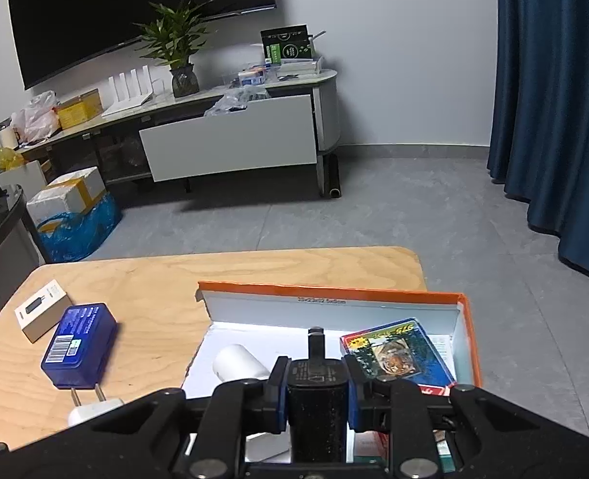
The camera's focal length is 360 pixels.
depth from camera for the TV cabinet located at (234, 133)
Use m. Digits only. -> 1.056
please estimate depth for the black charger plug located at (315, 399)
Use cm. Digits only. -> 9.8
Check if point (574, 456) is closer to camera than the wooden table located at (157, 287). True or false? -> true
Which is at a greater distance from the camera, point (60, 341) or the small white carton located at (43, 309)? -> small white carton located at (43, 309)
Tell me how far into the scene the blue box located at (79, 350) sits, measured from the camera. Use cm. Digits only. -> 26.5
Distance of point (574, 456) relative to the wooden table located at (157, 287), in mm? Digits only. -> 385
